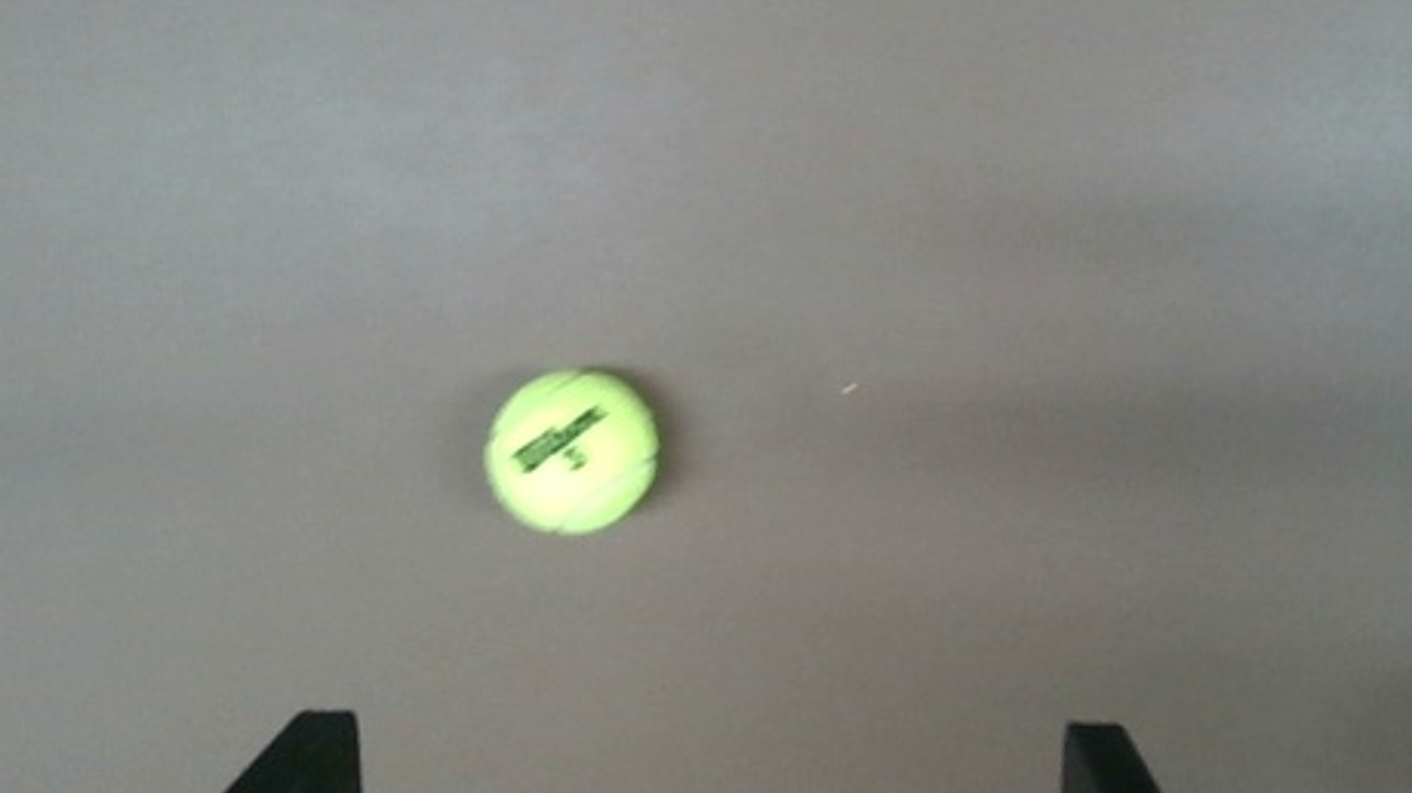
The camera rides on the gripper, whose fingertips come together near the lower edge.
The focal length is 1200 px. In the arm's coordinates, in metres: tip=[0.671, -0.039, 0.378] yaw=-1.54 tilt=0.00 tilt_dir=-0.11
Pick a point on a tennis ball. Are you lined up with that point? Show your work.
Tennis ball: pixel (570, 450)
Going straight down, the gripper lands at: (766, 406)
Gap right in the image ≈ -0.078 m
Gap up in the image ≈ -0.008 m
Image right, in the arm's axes = (cos(yaw), sin(yaw)) = (cos(-1.54), sin(-1.54)) = (0.031, -1.000)
Image up, in the arm's axes = (-sin(yaw), cos(yaw)) = (1.000, 0.031)
Move = gap right · image right + gap up · image up = -0.078 · (0.031, -1.000) + (-0.008) · (1.000, 0.031) = (-0.010, 0.078) m
Target = tip + move = (0.671, -0.039) + (-0.010, 0.078) = (0.661, 0.039) m
Distance to move = √((-0.010)² + 0.078²) = 0.079 m
Lined up (within 0.02 m)? 0.079 ≥ 0.02, so no
